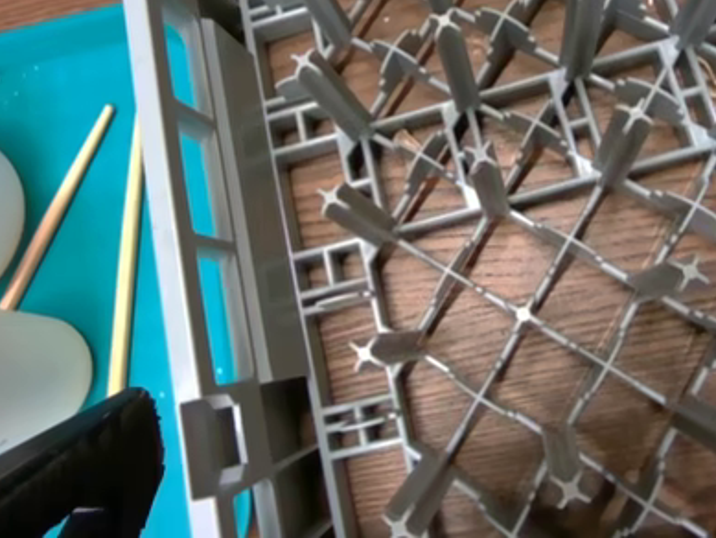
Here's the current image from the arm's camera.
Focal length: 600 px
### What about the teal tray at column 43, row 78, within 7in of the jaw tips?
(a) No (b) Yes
(a) No

